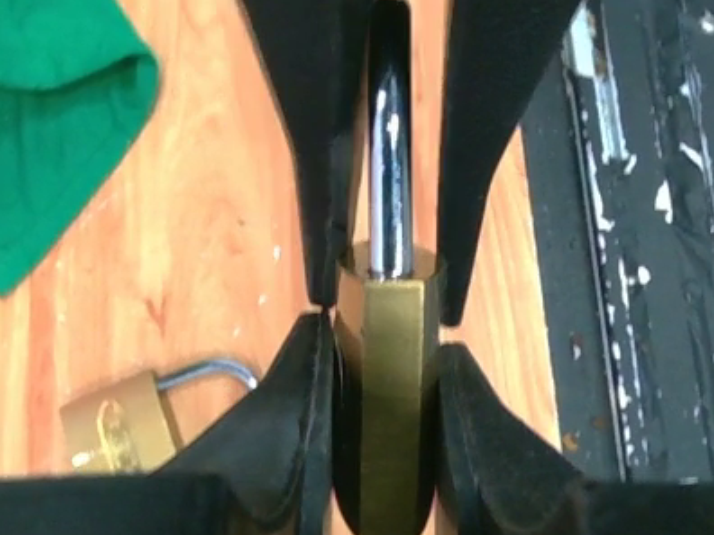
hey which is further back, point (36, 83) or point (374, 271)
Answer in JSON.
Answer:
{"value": "point (36, 83)"}
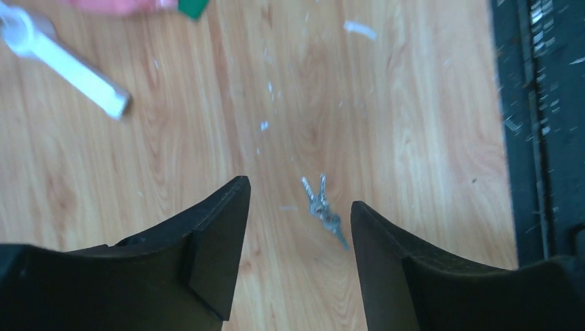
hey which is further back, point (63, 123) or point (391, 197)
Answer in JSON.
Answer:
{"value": "point (63, 123)"}
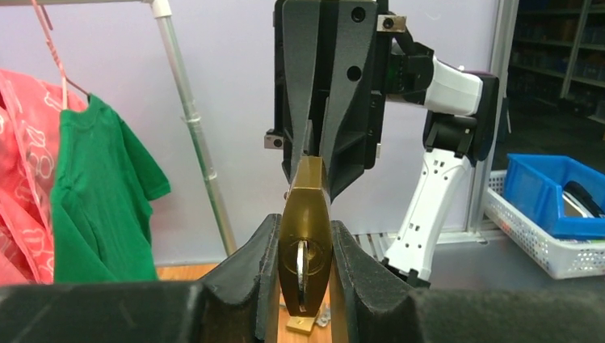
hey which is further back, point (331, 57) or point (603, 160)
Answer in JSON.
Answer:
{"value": "point (603, 160)"}
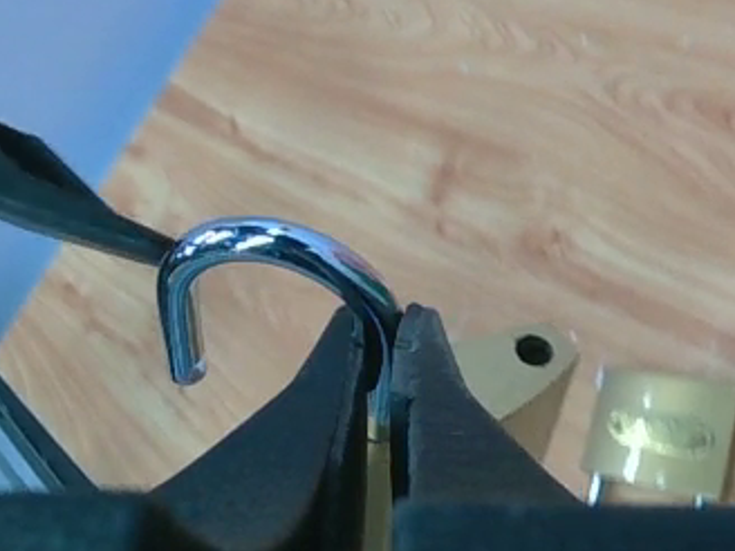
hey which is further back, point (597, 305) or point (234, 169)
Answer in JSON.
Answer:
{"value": "point (234, 169)"}
